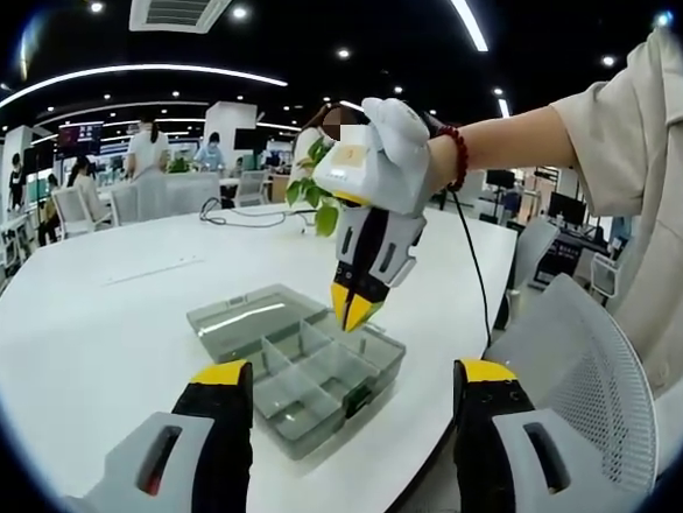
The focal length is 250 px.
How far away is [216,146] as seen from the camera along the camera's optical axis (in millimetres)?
3306

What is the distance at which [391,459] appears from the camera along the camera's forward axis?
0.518 ft

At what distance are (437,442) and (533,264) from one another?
1.177 meters

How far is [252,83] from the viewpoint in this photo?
404.8 centimetres

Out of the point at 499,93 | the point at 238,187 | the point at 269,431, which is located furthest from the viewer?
the point at 499,93

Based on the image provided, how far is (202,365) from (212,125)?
6.043 meters

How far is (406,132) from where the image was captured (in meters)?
0.125

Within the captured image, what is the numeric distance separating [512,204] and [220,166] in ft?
18.295

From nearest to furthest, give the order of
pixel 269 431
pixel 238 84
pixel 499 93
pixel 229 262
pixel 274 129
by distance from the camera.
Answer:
pixel 269 431 → pixel 229 262 → pixel 499 93 → pixel 238 84 → pixel 274 129

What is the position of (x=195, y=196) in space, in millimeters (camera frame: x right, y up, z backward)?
(-728, 295, -1040)

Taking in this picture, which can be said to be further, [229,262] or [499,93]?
[499,93]

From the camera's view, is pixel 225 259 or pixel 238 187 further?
pixel 238 187

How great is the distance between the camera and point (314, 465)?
0.150 m

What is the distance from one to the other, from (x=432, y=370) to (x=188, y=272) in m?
0.492

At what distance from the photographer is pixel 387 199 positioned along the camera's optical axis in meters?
0.157

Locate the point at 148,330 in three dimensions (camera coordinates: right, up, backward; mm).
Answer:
(-285, -108, -266)

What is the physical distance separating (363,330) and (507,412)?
0.743ft

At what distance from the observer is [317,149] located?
0.761 metres

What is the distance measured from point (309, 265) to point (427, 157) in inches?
17.27

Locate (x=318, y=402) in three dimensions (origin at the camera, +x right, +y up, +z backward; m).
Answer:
(-0.024, -0.149, -0.219)

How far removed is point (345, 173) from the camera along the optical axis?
0.487 ft

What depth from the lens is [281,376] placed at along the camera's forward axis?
231mm

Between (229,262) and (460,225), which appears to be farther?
(460,225)
